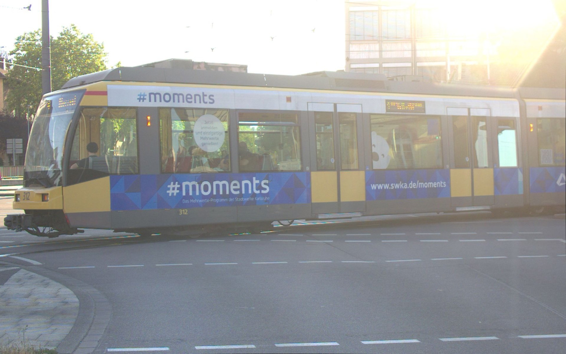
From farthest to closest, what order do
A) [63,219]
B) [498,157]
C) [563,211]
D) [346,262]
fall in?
[563,211], [498,157], [63,219], [346,262]

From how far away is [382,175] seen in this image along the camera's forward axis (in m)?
22.3

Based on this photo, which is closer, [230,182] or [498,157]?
[230,182]

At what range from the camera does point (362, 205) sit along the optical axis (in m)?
21.9

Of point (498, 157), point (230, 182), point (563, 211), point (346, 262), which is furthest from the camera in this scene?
point (563, 211)

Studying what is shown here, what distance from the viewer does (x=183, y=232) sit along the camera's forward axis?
19.4 meters

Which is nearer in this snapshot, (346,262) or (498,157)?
(346,262)

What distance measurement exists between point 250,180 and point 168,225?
81.4 inches

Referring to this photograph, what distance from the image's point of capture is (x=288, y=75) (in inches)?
832

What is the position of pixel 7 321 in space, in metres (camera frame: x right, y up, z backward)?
(-2.59, -1.39, -9.54)

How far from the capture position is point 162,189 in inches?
743

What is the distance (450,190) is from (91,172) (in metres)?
9.10

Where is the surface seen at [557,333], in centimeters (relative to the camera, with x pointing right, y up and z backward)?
(246, -142, -902)

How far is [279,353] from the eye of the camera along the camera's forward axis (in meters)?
8.04

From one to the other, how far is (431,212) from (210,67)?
21.1 ft

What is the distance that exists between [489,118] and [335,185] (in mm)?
5172

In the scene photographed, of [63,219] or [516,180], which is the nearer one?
[63,219]

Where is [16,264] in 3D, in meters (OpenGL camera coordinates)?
(-3.92, -1.35, -14.98)

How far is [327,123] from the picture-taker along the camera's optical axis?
2132cm

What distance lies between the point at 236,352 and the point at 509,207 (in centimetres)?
1767

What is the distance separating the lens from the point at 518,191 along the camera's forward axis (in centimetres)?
2503

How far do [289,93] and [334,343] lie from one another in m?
12.7

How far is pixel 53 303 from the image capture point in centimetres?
1083
